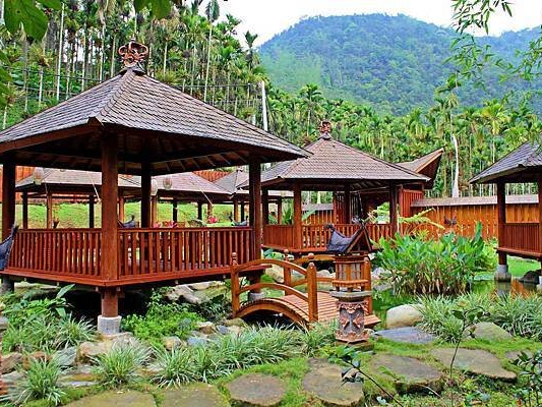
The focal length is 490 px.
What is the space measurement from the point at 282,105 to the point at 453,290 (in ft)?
117

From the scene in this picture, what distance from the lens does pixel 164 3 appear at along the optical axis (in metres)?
1.26

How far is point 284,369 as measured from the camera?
16.6ft

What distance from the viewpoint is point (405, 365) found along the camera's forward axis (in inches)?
205

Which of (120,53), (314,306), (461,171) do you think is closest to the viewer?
(314,306)

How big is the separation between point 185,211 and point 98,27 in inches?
502

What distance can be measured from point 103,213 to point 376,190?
1521 cm

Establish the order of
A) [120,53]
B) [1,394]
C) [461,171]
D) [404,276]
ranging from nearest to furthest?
[1,394]
[120,53]
[404,276]
[461,171]

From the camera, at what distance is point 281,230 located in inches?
595

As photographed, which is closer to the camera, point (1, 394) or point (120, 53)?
point (1, 394)

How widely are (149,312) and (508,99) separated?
609 cm

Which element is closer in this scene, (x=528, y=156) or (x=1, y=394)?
(x=1, y=394)

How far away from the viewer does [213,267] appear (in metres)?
8.18

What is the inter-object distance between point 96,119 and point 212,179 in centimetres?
2303

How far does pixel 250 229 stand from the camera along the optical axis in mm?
8798

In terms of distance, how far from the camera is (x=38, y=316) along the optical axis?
6.52m

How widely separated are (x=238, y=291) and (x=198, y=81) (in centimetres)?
3076

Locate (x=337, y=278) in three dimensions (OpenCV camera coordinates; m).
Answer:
(0.81, 0.91, 6.00)

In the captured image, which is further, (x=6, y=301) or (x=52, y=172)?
(x=52, y=172)

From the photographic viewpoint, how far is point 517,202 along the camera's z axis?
2000 centimetres

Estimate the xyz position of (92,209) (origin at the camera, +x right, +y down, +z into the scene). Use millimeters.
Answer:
(-5891, 184, 15972)

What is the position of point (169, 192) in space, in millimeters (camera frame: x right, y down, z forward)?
(-3801, -398, 18195)

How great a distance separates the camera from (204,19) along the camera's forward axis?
114 feet
